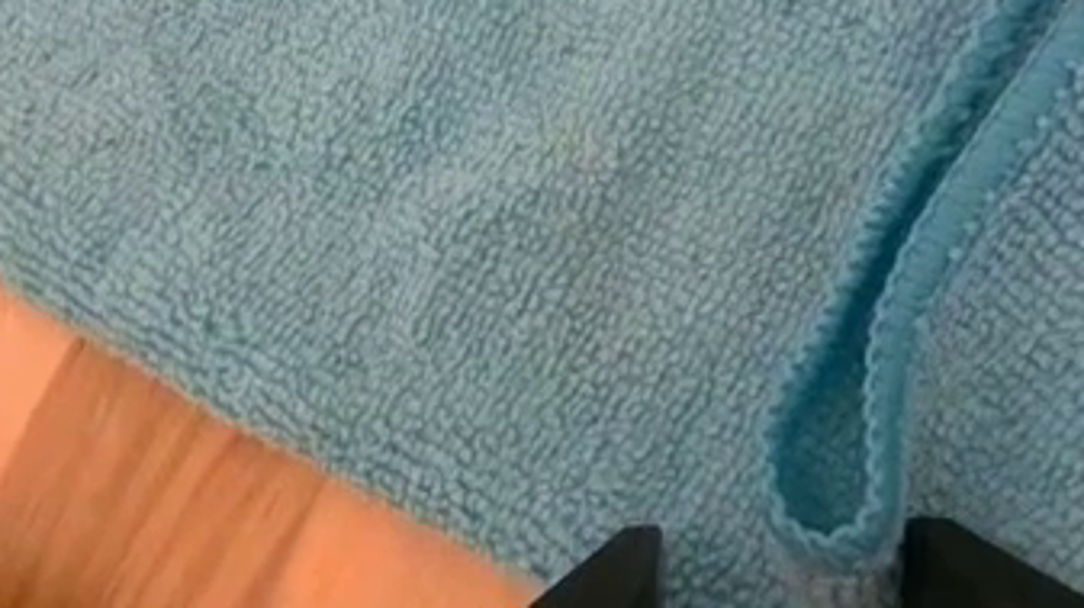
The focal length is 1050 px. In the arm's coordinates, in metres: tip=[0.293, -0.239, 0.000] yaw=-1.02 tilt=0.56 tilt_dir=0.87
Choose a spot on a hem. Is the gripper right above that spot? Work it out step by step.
Hem: at (892, 377)
Spot straight below the gripper: (780, 567)
Offset right in the image ≈ 0.013 m
Offset up in the image ≈ 0.020 m
Image right, in the arm's axes = (cos(yaw), sin(yaw)) = (cos(-1.02), sin(-1.02)) = (0.523, -0.852)
Image up, in the arm's axes = (-sin(yaw), cos(yaw)) = (0.852, 0.523)
Move = offset right × image right + offset up × image up = 0.013 × (0.523, -0.852) + 0.020 × (0.852, 0.523) = (0.024, -0.001) m
Target = tip + move = (0.293, -0.239) + (0.024, -0.001) = (0.317, -0.240) m
Length of the move = √(0.024² + (-0.001)²) = 0.024 m
Lined up (within 0.02 m)? 0.024 ≥ 0.02, so no
